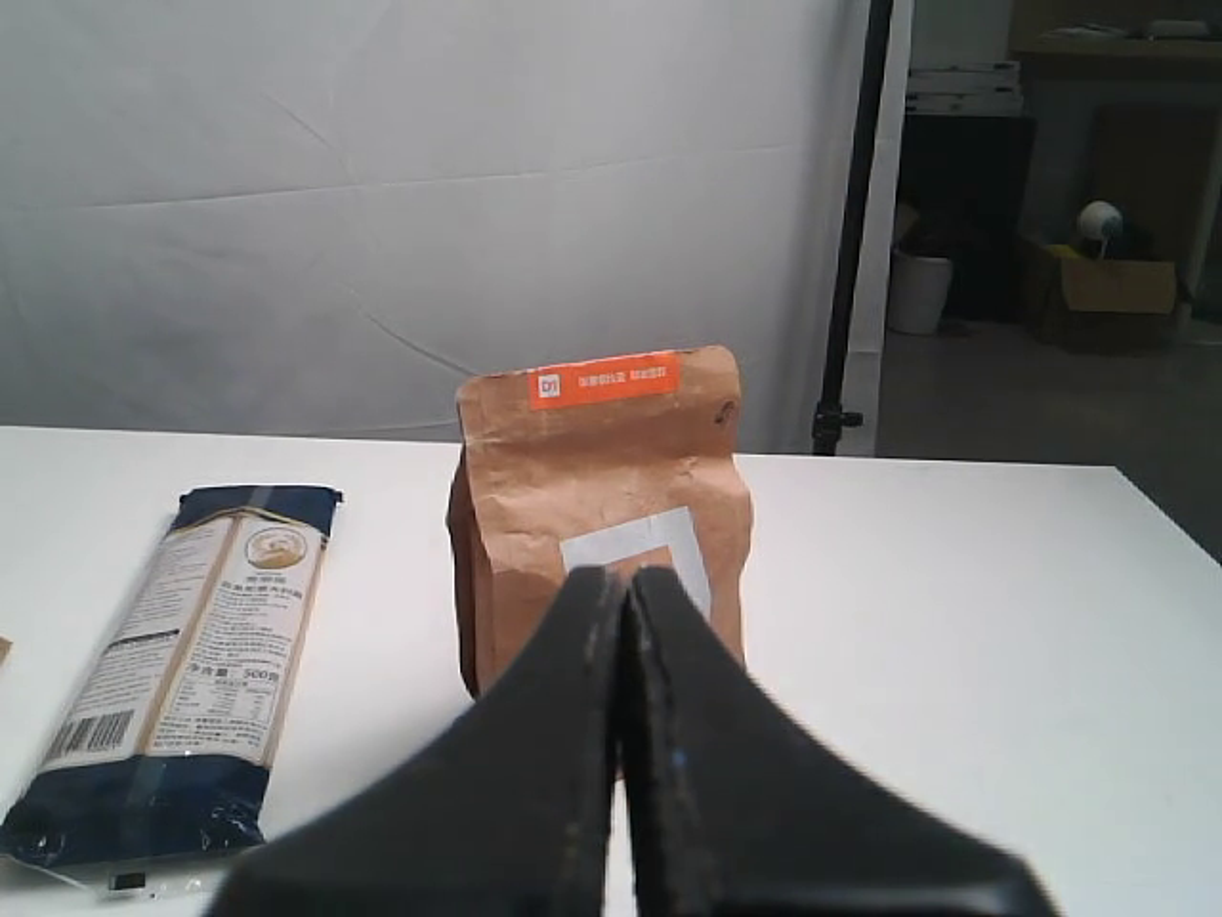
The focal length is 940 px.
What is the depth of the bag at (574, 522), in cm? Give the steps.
True size ≈ 12.2 cm
Edges: (452, 534), (748, 506)
Size in the image = √((748 − 452)² + (534 − 506)²) = 297 px
Distance from the camera = focal length × true size ÷ size in the image = 940 × 12.2 ÷ 297 = 38.6 cm
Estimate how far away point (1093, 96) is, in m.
2.772
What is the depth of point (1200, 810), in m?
0.387
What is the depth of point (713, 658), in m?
0.092
